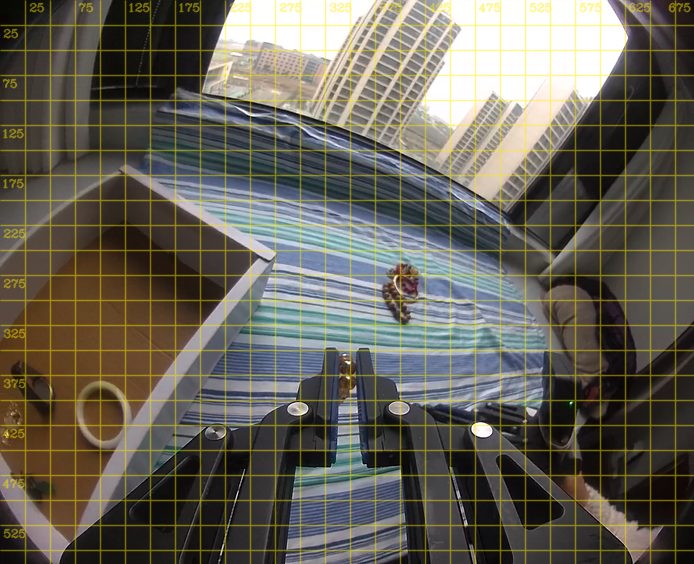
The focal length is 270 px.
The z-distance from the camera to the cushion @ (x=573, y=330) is 72.7 cm.
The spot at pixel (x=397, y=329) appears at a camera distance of 46.3 cm.
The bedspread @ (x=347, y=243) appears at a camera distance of 55.9 cm.
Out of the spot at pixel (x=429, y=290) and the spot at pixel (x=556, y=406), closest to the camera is the spot at pixel (x=556, y=406).
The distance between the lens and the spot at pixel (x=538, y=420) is 18.6 cm.
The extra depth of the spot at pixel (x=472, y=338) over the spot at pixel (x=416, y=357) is 10.0 cm.
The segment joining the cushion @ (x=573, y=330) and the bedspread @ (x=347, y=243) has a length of 91.2 cm.
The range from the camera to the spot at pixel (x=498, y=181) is 88.9 cm.
